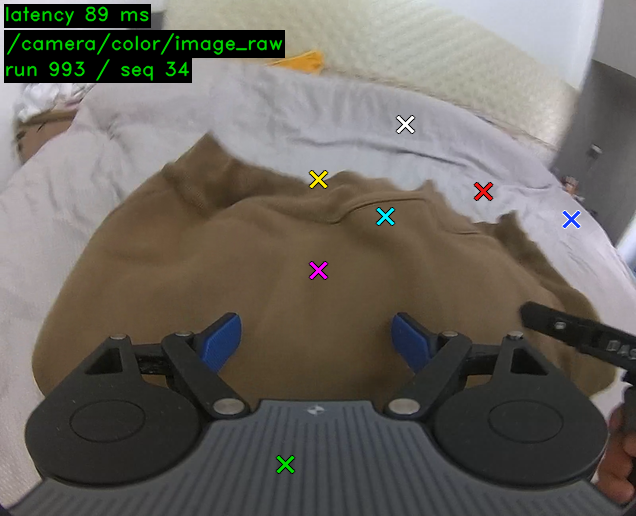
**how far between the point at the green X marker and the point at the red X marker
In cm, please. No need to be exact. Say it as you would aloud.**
Seventy-eight centimetres.

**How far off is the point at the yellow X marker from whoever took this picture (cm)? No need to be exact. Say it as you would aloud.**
Fifty-four centimetres.

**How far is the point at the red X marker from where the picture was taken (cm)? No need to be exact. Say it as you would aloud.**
Sixty-seven centimetres.

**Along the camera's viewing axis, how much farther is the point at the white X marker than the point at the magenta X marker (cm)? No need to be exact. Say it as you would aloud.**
Fifty-two centimetres.

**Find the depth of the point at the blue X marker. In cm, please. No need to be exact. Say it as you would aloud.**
Seventy-two centimetres.

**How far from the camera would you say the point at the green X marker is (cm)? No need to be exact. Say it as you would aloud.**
Four centimetres.

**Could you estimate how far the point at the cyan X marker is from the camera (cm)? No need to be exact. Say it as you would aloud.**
Twenty-three centimetres.

